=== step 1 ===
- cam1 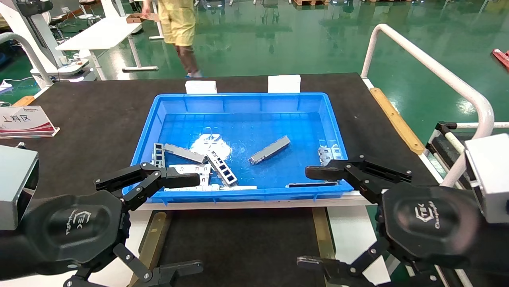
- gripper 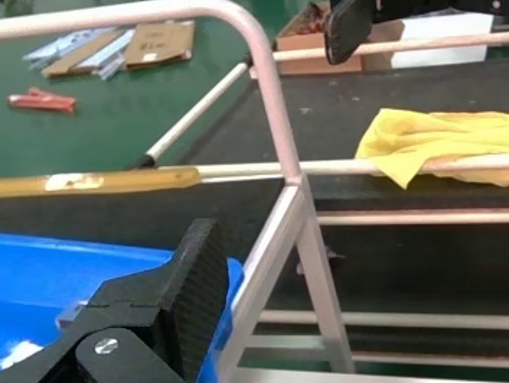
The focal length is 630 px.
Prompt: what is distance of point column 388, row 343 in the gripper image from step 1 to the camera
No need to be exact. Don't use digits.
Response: one hundred forty-three centimetres

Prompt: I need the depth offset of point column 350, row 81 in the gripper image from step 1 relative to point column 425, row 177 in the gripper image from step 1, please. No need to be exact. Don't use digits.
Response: fifty-three centimetres

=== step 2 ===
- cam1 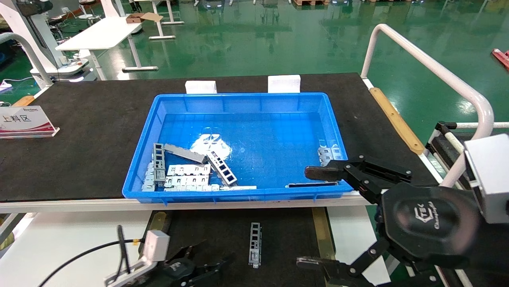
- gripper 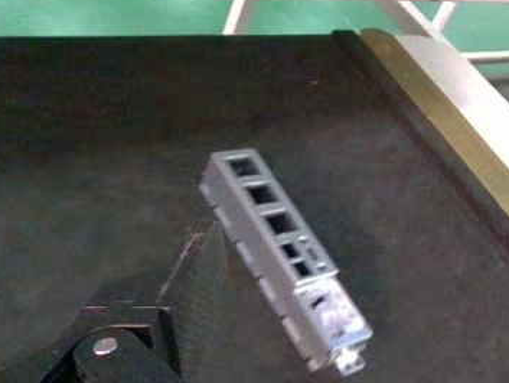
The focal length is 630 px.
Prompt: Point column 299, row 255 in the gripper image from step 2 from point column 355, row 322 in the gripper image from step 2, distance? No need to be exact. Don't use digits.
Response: five centimetres

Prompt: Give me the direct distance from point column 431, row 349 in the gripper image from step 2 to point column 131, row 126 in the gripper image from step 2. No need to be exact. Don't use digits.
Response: twenty-four centimetres

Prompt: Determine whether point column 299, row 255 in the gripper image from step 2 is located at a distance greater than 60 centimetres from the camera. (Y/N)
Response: N

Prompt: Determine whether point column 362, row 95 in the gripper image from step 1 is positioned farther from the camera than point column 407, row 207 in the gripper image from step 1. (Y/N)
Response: Y

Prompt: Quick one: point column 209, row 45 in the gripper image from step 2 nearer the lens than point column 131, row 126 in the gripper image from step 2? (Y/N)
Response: N

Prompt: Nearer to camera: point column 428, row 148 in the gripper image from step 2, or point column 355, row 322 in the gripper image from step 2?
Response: point column 355, row 322 in the gripper image from step 2

